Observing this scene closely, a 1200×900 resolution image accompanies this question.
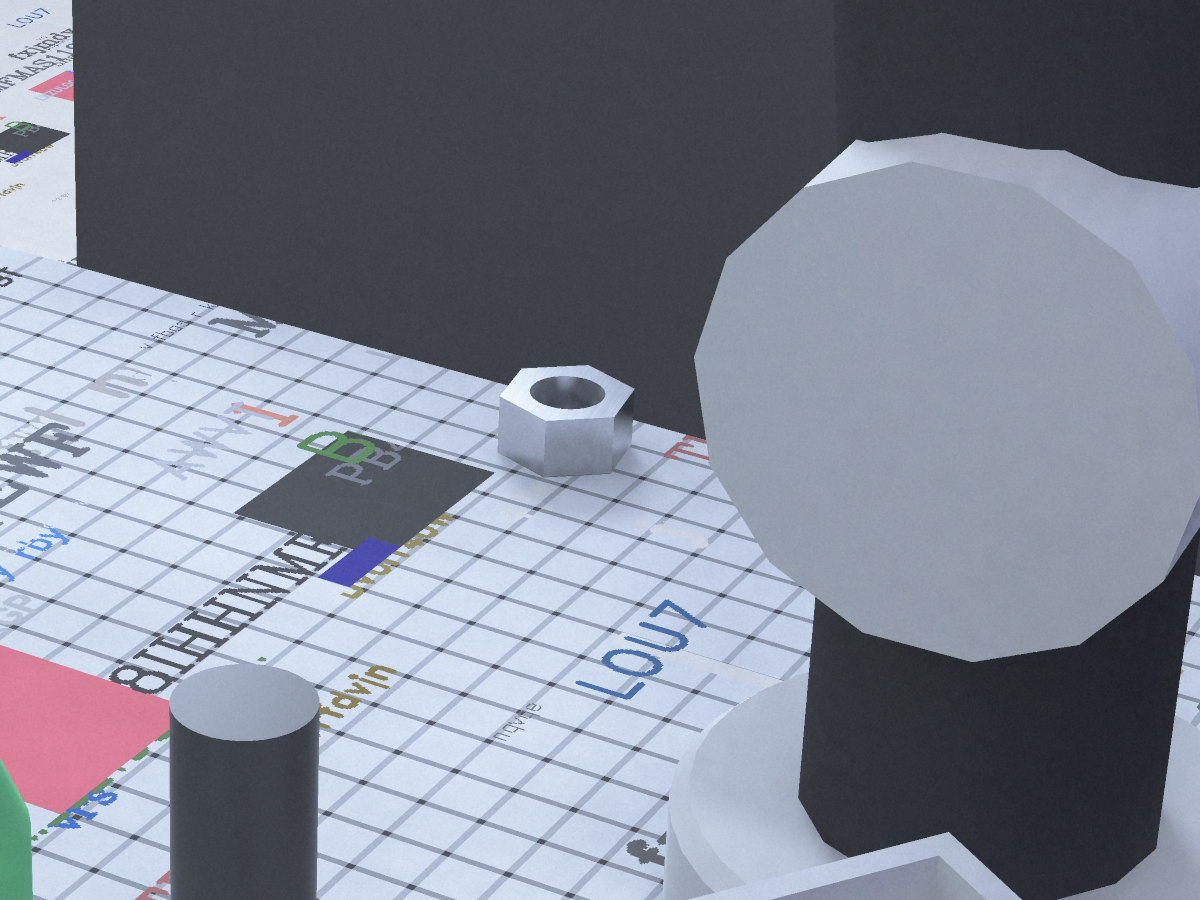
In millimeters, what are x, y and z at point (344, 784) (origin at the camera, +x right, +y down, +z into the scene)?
(-58, 76, 823)

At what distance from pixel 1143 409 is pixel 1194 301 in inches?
0.87

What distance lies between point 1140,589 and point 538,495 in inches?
12.27

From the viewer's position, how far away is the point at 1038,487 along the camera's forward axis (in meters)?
0.665

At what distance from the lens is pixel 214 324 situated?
3.407ft

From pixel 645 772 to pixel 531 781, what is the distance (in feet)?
0.088

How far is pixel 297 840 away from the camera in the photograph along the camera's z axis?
71.4cm

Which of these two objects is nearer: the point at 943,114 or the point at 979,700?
the point at 943,114

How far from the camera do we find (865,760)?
0.729 metres

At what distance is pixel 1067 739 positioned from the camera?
71.3cm

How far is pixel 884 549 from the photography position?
68.4cm

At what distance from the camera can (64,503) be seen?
0.937 meters

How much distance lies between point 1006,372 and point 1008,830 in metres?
0.110

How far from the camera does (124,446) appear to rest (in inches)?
38.09

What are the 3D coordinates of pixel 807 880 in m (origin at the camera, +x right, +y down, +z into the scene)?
(0.038, 0.079, 0.661)

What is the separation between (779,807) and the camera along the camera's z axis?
757mm

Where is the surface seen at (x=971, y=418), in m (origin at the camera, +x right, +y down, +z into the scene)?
(0.068, -0.006, 0.665)

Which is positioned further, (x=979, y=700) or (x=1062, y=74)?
(x=979, y=700)

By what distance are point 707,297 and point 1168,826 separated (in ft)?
1.446

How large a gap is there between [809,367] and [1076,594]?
6.5 centimetres
